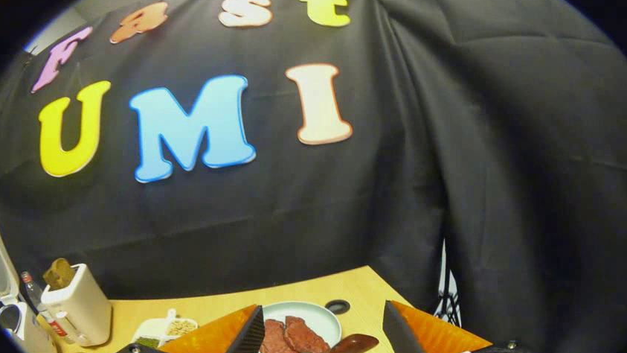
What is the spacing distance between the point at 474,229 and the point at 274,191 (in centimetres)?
57.9

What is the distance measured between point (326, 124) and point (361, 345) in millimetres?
639

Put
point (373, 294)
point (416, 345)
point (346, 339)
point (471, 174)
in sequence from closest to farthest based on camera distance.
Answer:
point (416, 345)
point (346, 339)
point (373, 294)
point (471, 174)

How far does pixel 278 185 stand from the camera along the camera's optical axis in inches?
25.47

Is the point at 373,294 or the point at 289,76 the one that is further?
the point at 289,76

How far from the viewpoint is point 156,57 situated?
0.542 metres

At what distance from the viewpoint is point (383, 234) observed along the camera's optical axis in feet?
2.272

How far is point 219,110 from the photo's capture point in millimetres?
610

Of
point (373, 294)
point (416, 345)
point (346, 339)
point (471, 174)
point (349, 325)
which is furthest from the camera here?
point (471, 174)

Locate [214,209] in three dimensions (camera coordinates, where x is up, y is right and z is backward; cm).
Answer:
(-9.3, -26.5, -59.5)

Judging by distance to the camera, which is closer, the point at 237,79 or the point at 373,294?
the point at 373,294

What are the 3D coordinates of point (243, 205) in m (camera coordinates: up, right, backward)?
(-0.083, -0.188, -0.618)

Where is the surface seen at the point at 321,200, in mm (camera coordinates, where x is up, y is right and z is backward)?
(-77, 23, -668)

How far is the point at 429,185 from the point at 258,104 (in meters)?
0.576

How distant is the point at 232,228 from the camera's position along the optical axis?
0.604 m

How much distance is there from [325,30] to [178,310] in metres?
1.076

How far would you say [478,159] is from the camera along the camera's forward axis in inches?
22.28

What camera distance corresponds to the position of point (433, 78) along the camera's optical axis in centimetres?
67.2

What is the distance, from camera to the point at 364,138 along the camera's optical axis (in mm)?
712

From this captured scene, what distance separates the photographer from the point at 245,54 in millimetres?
639

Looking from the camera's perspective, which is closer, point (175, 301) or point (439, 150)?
point (175, 301)

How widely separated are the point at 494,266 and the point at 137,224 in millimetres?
1004

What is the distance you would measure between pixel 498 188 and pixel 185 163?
0.851m
